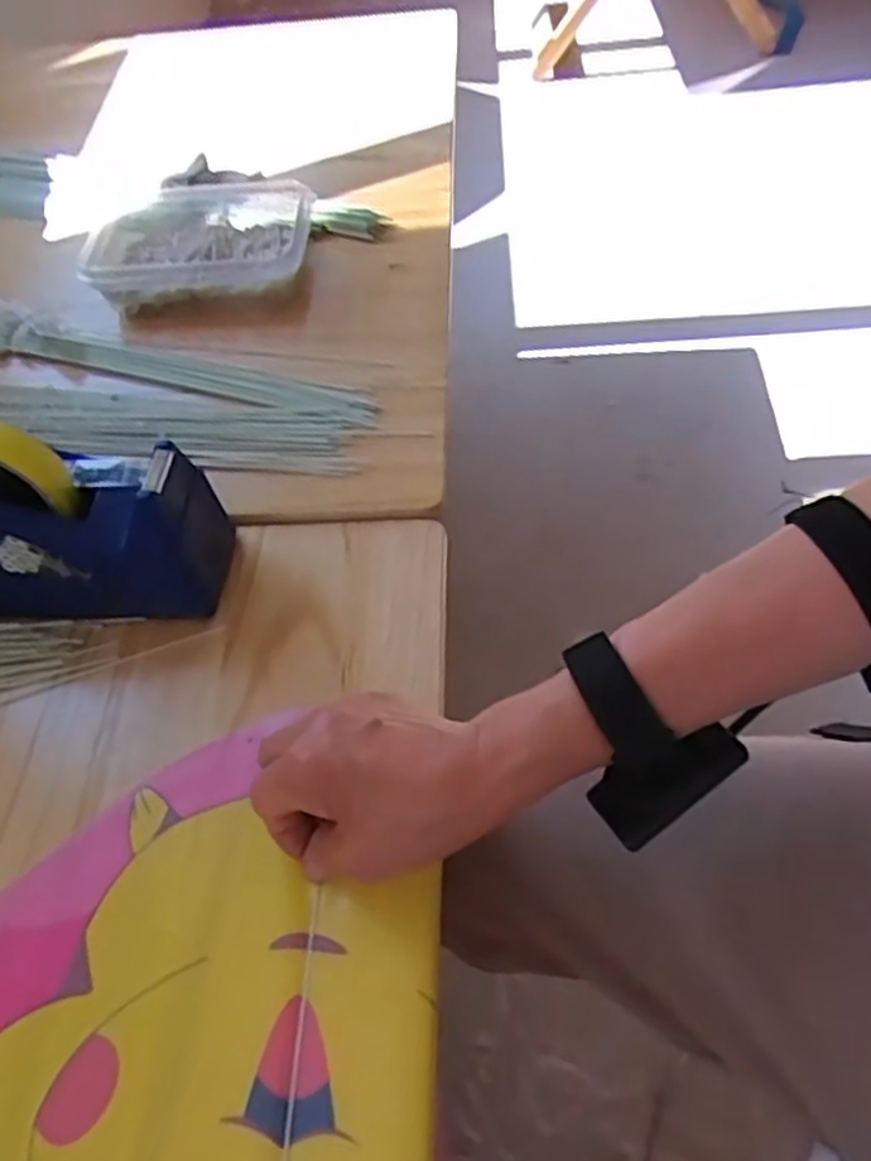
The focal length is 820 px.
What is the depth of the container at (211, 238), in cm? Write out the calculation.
Opposite edges: (80, 258), (310, 229)
True size ~ 19.7 cm
Size in pixels = sqrt((310 - 80)**2 + (258 - 229)**2) = 232 px
Depth = focal length * true size / size in pixels = 820 * 19.7 / 232 = 69.6 cm
